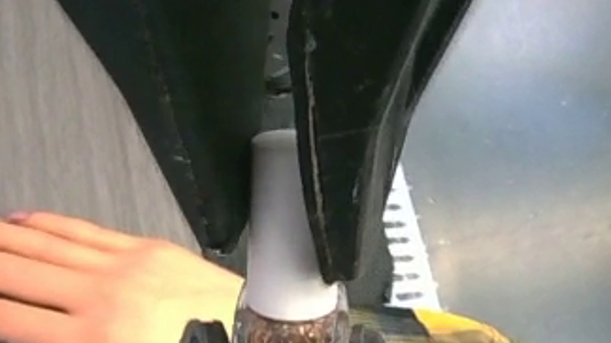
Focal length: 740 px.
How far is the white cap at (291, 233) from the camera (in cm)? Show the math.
True size ~ 3.0 cm
Edges: (291, 130), (291, 319)
Size in the image = 319 - 130 = 189 px
Depth = focal length * true size / size in the image = 740 * 3.0 / 189 = 11.7 cm
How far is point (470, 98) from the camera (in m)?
0.484
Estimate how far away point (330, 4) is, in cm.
7.0
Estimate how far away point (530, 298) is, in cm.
44.0
